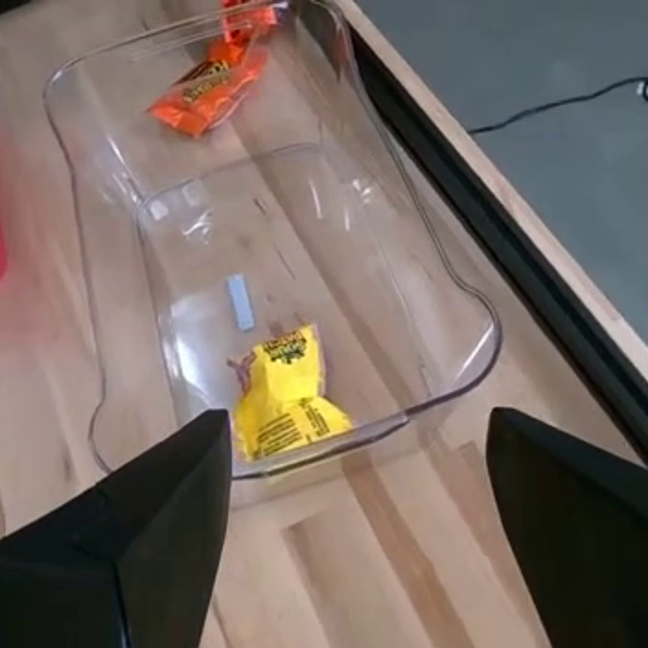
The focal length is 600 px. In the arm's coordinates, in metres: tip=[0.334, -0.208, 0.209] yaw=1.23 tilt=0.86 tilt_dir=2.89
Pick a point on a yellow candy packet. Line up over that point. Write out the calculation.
Yellow candy packet: pixel (286, 413)
Where the gripper would land: (376, 575)
Offset right in the image: about -0.043 m
Offset up in the image: about 0.075 m
Image right, in the arm's axes = (cos(yaw), sin(yaw)) = (cos(1.23), sin(1.23)) = (0.334, 0.942)
Image up, in the arm's axes = (-sin(yaw), cos(yaw)) = (-0.942, 0.334)
Move = offset right * image right + offset up * image up = -0.043 * (0.334, 0.942) + 0.075 * (-0.942, 0.334) = (-0.085, -0.015) m
Goal = tip + move = (0.334, -0.208) + (-0.085, -0.015) = (0.249, -0.223) m
Length of the move = sqrt((-0.085)^2 + (-0.015)^2) = 0.086 m
Lined up already (within 0.02 m)? 0.086 >= 0.02, so no
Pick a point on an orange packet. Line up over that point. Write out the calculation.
Orange packet: pixel (196, 104)
Where the gripper would land: (376, 575)
Offset right in the image: about -0.115 m
Offset up in the image: about 0.317 m
Image right, in the arm's axes = (cos(yaw), sin(yaw)) = (cos(1.23), sin(1.23)) = (0.334, 0.942)
Image up, in the arm's axes = (-sin(yaw), cos(yaw)) = (-0.942, 0.334)
Move = offset right * image right + offset up * image up = -0.115 * (0.334, 0.942) + 0.317 * (-0.942, 0.334) = (-0.337, -0.002) m
Goal = tip + move = (0.334, -0.208) + (-0.337, -0.002) = (-0.003, -0.210) m
Length of the move = sqrt((-0.337)^2 + (-0.002)^2) = 0.337 m
Lined up already (within 0.02 m)? 0.337 >= 0.02, so no
